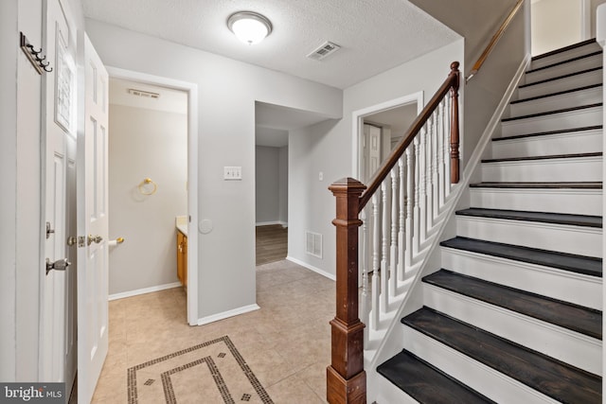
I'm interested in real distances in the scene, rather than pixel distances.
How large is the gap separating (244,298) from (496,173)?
96.6 inches

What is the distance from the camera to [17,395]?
80cm

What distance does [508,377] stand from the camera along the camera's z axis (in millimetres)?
1165

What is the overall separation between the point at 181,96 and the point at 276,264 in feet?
8.62

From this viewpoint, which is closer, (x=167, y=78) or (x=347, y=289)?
(x=347, y=289)

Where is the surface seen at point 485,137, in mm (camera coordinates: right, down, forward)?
(1580, -558, 2365)

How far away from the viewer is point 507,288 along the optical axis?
154 cm

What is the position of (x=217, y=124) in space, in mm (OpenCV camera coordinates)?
(-769, -697, 2449)

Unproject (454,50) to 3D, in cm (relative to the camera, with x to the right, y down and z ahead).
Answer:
(126, -126, 227)

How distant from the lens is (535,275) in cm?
145

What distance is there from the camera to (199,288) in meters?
2.39

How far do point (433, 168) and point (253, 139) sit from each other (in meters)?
1.62

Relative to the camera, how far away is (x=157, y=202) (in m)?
3.23

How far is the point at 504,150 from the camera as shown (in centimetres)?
233

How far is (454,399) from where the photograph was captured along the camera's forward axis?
4.09 feet

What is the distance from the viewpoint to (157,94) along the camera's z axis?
2.74 metres

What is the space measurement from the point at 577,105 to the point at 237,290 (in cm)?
335

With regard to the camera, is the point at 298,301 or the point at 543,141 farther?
the point at 298,301

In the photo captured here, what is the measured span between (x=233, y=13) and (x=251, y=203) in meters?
1.53

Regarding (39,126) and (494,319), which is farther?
(494,319)

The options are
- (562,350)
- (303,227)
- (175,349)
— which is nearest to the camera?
(562,350)

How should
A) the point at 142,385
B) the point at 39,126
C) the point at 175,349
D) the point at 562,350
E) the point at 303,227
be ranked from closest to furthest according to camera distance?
the point at 39,126 < the point at 562,350 < the point at 142,385 < the point at 175,349 < the point at 303,227

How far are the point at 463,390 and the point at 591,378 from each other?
485mm
